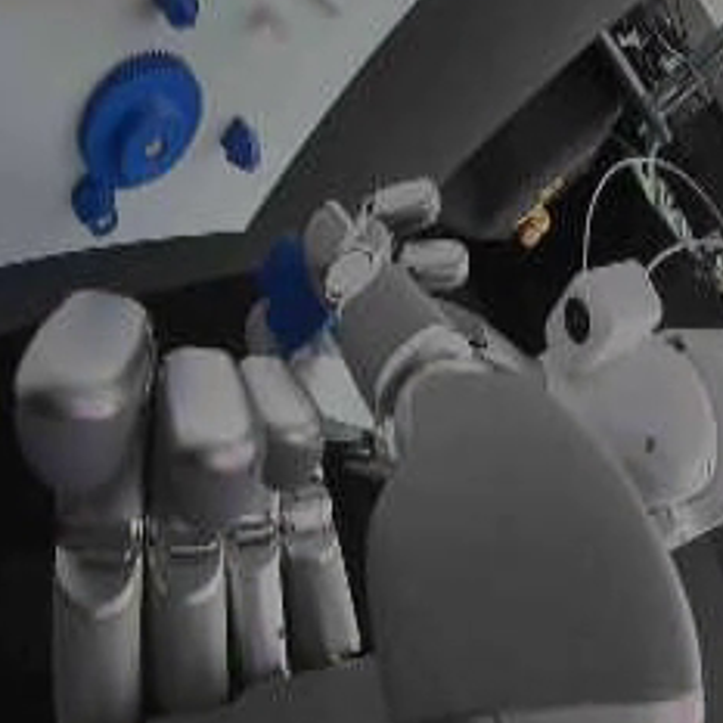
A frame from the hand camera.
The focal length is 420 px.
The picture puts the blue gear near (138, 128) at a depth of 16.1 cm.
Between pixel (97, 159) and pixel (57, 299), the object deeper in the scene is pixel (57, 299).
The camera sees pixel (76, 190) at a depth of 17.8 cm.
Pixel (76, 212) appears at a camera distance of 18.0 cm.
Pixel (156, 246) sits 28.3 cm from the camera.
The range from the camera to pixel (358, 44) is 24.7 cm.
